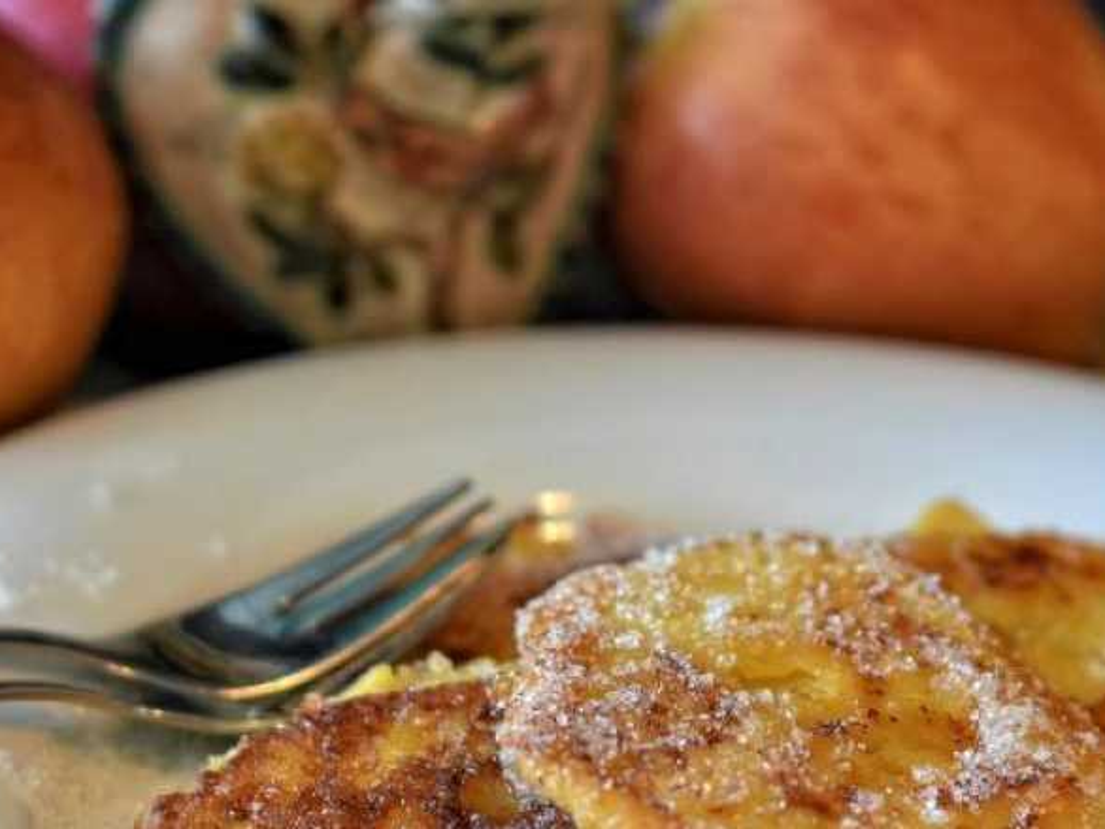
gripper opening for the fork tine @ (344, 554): 0.4 cm
